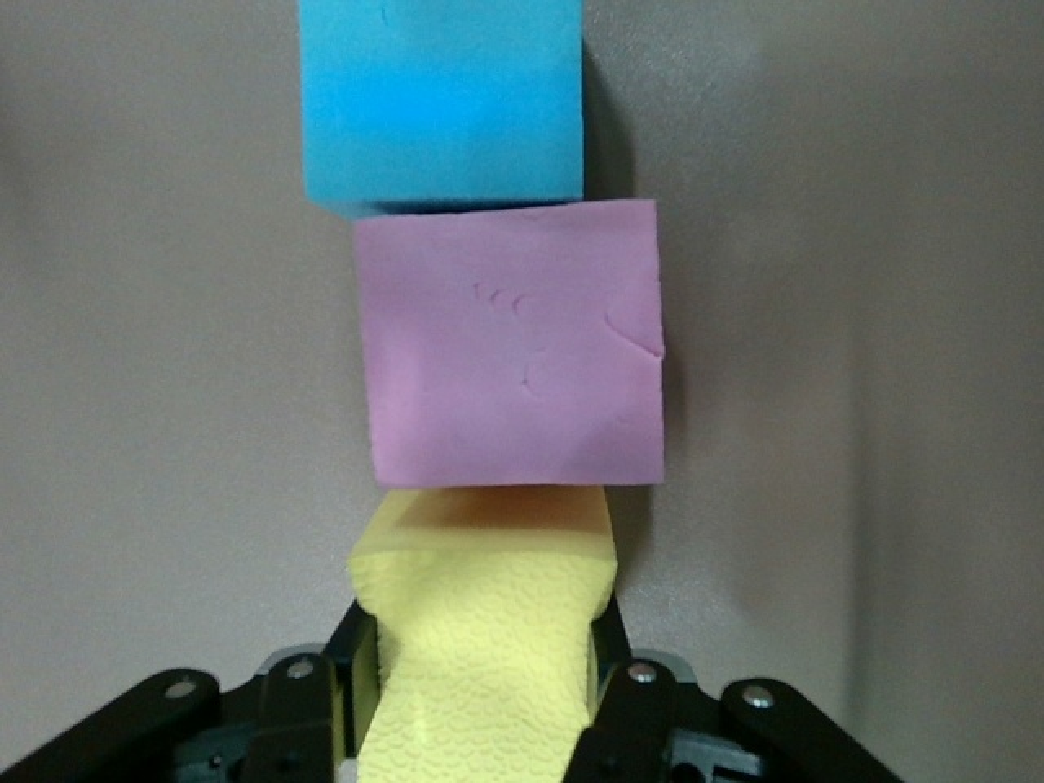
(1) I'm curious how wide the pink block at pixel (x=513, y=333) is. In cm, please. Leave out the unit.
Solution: 6.4
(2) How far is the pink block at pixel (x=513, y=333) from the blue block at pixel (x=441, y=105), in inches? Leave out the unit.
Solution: 1.9
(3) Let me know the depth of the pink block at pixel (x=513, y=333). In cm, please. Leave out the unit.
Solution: 13.4
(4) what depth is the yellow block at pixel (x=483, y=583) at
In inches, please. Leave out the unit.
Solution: 5.4
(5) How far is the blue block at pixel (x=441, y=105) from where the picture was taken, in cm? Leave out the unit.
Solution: 12.9
